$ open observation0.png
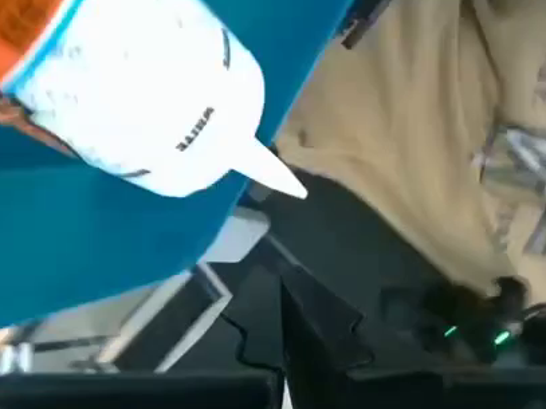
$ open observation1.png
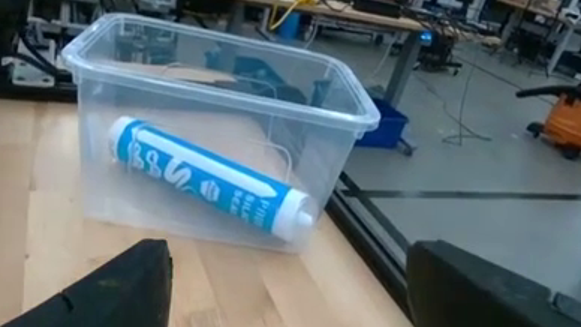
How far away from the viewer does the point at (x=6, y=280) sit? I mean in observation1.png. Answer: 33.3 cm
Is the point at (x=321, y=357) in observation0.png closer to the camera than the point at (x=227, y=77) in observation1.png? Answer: yep
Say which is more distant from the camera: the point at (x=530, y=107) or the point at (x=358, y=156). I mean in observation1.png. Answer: the point at (x=530, y=107)
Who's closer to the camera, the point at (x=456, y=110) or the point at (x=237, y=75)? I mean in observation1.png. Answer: the point at (x=237, y=75)
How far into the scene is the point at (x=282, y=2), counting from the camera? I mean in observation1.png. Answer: 227.2 cm
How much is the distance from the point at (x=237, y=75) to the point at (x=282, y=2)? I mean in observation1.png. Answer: 188.3 cm
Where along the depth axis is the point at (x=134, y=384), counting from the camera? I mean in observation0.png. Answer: 3.4 cm
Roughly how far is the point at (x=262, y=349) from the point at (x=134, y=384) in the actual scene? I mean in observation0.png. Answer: 3.3 cm
